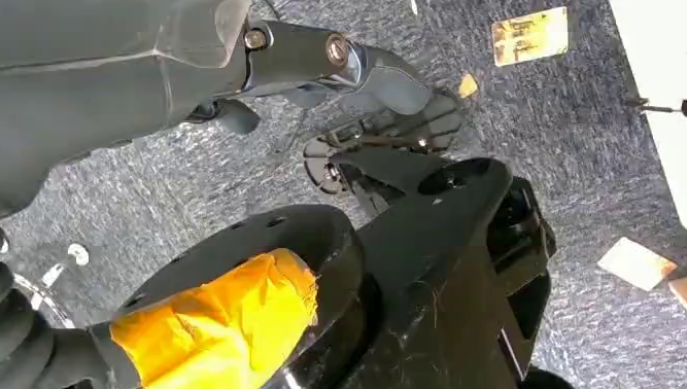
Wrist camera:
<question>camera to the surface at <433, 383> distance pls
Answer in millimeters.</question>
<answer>169</answer>
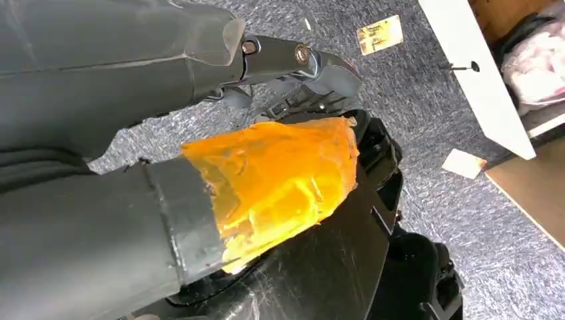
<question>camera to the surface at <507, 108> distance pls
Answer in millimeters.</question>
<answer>511</answer>
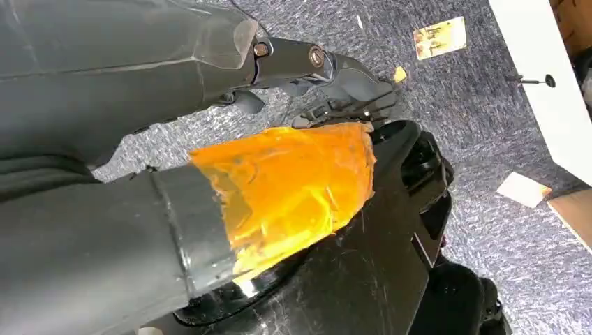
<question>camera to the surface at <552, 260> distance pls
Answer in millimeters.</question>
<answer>711</answer>
